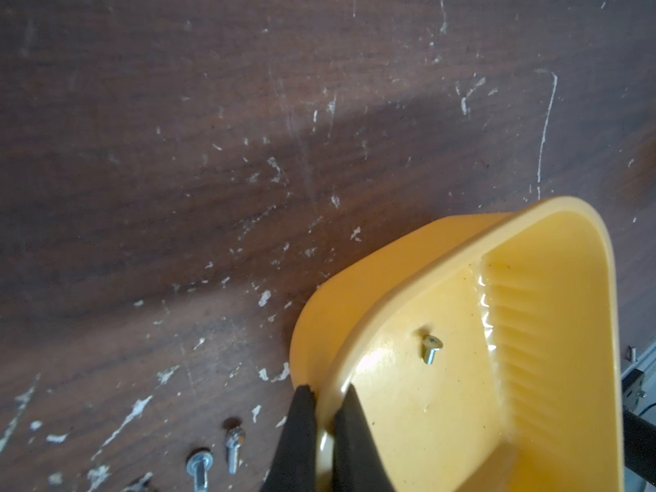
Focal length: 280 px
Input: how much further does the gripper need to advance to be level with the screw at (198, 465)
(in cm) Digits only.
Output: 1.1
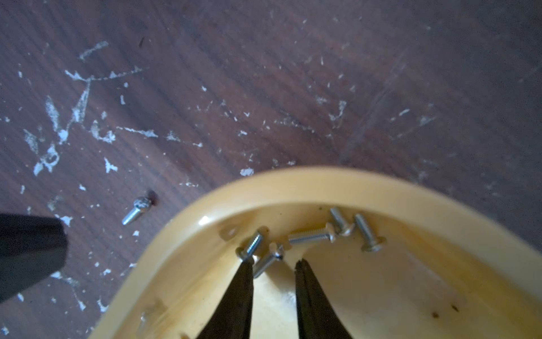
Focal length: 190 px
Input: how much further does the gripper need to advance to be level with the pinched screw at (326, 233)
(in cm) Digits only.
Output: 0.7
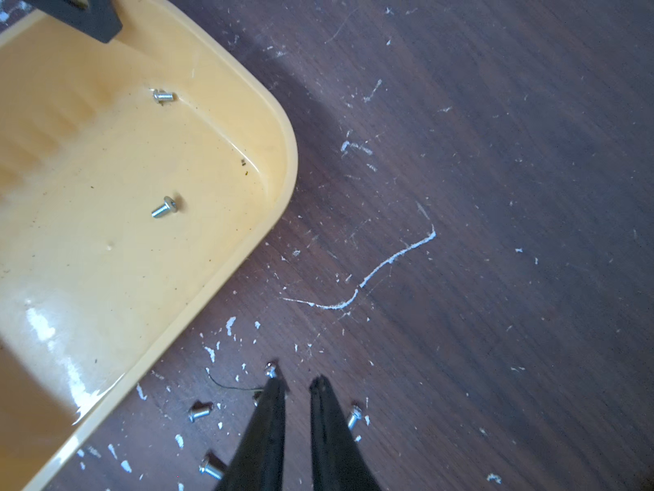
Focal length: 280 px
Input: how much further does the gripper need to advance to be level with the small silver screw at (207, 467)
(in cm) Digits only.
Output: 3.9
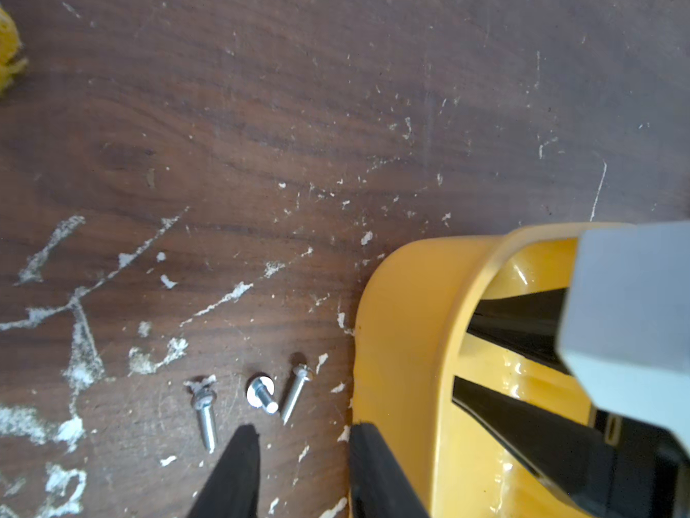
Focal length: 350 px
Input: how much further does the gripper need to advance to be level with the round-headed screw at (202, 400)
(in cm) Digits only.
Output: 3.2
